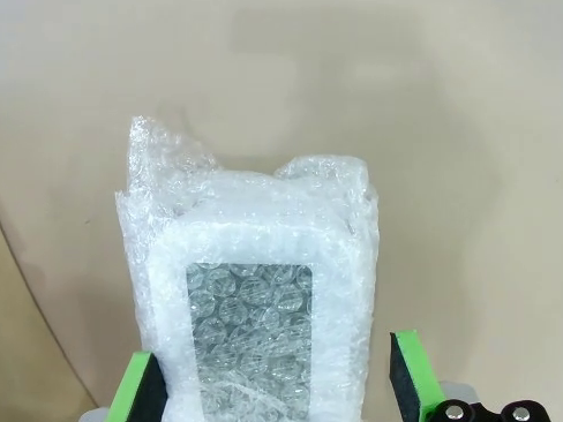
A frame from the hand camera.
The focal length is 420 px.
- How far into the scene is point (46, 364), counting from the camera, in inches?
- 7.4 in or so.
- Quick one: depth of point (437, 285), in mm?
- Its depth is about 184 mm.
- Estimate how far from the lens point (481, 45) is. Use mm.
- 159 mm, roughly.
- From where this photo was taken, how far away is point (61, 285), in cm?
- Estimated at 19.9 cm.
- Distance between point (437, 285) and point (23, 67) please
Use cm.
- They're about 22.8 cm apart.
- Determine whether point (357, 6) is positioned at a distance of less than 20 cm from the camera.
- yes
